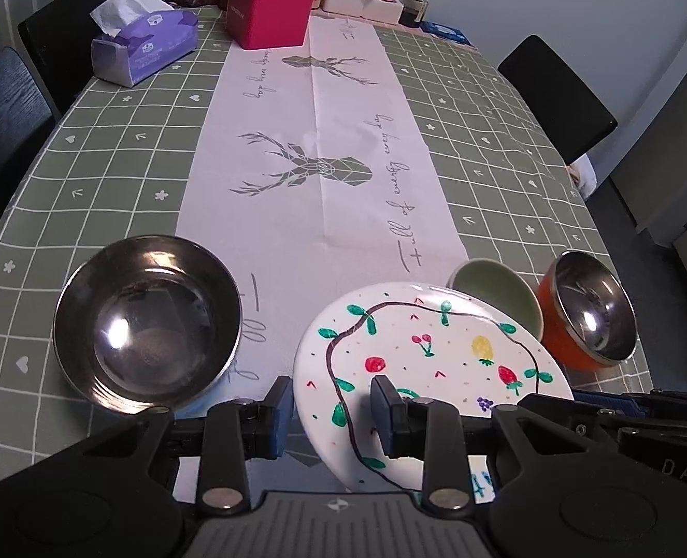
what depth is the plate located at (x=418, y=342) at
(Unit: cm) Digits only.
19.3
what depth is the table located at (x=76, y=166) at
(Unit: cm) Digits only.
35.2
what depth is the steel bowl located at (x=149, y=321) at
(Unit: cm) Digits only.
24.7
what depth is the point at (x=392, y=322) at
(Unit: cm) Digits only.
19.7
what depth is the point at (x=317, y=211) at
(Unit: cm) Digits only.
39.0
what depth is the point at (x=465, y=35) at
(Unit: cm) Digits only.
90.5
